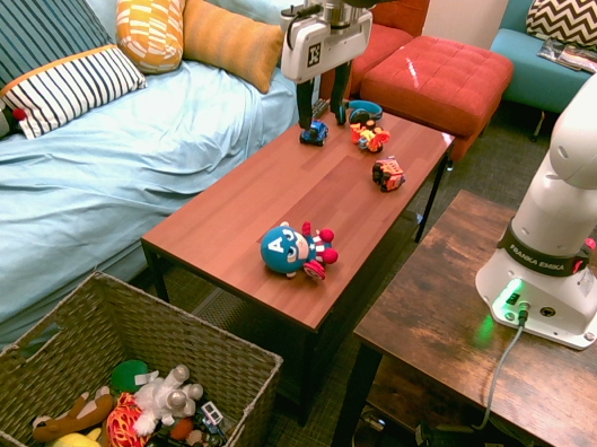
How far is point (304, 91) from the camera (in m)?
0.71
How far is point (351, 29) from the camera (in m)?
0.71
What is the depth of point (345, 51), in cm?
72.5
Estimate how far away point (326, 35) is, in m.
0.67
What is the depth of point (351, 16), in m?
0.65
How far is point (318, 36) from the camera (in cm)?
64.9
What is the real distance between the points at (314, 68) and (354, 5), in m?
0.15
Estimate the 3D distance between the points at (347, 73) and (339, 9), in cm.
14.7
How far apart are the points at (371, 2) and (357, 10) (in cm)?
13.6
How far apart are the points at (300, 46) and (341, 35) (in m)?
0.11
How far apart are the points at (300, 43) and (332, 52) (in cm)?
8.6
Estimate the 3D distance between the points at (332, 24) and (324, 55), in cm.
4.4
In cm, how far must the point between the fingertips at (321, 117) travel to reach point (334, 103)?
4.2
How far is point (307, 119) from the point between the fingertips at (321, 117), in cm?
5.5
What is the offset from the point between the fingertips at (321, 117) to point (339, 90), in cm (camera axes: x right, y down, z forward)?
3.2, -4.6, -0.8
